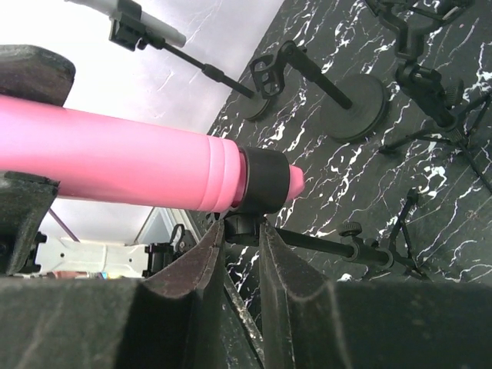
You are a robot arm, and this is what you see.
- Please report the offset of the pink microphone from the fingertips as a signed x, y, z triple in m along the camera axes x right, y down, z forward.
= (-0.044, -0.029, -0.049)
